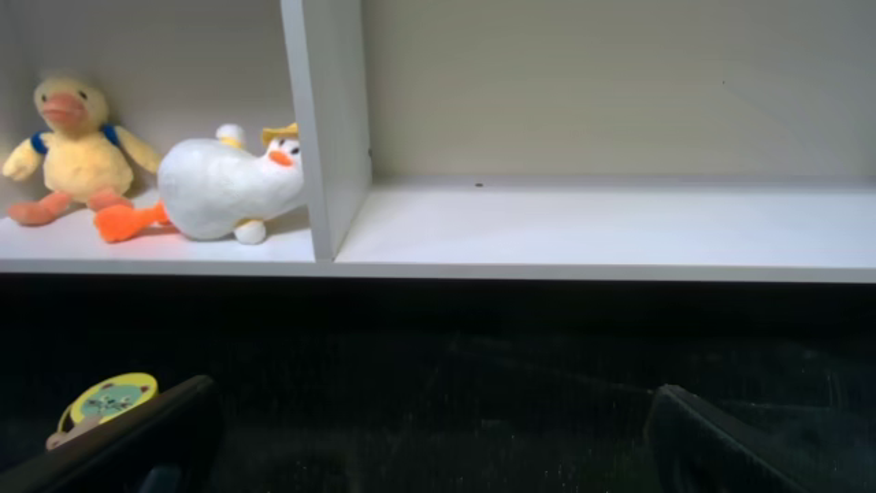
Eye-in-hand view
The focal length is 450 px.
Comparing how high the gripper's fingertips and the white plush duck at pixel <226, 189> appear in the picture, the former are lower.
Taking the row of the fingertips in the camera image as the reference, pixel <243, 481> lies below it.
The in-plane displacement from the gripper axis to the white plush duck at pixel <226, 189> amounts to 158 mm to the left and 42 mm down.
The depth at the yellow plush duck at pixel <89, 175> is 393 mm.
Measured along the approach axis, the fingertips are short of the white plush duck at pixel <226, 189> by 234 mm.
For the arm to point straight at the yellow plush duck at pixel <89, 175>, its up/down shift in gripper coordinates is 54 mm down.
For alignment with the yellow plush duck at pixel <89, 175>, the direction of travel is left.
